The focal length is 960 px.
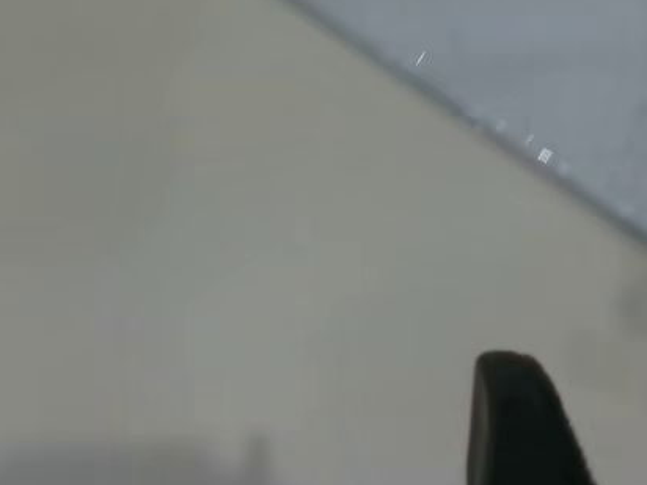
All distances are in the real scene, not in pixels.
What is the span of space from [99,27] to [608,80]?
0.279 meters

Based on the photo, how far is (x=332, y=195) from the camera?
0.505 m

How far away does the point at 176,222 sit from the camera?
492 mm

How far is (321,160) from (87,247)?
5.07 inches

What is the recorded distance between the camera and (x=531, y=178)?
0.520 m

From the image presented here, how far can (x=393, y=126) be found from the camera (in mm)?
517

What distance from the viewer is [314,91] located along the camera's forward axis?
51.6cm

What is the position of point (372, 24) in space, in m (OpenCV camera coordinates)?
(0.027, -0.121, 0.528)

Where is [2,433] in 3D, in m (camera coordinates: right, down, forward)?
(-0.152, 0.091, 0.460)

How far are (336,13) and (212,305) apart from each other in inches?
6.93

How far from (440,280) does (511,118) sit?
0.099 metres

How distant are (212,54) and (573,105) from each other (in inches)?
7.85

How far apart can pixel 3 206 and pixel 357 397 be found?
202 mm

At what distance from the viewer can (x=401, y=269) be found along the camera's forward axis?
0.501 meters

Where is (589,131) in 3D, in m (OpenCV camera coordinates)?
(0.145, -0.061, 0.527)

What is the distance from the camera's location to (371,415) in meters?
0.483

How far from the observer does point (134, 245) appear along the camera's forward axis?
0.486 metres

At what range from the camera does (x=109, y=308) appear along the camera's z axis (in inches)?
18.83
